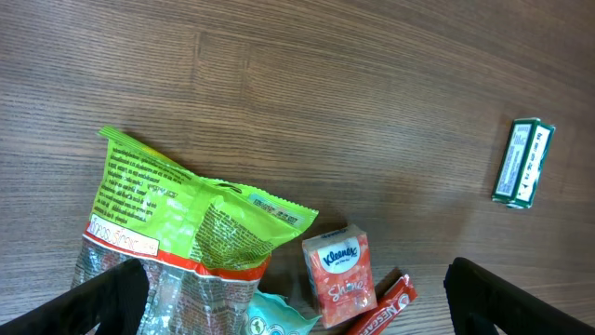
Which one's nearer, the surface at (x=196, y=221) or the surface at (x=133, y=313)?
[A] the surface at (x=196, y=221) [B] the surface at (x=133, y=313)
B

What distance is the surface at (x=149, y=90) from the camera at?
[A] 355 millimetres [B] 206 millimetres
B

Let me know whether the surface at (x=229, y=40) is farther from the camera than 170 millimetres.
[A] Yes [B] No
A

Camera-to-surface at (x=280, y=16) range?
[A] 356 millimetres [B] 234 millimetres
B

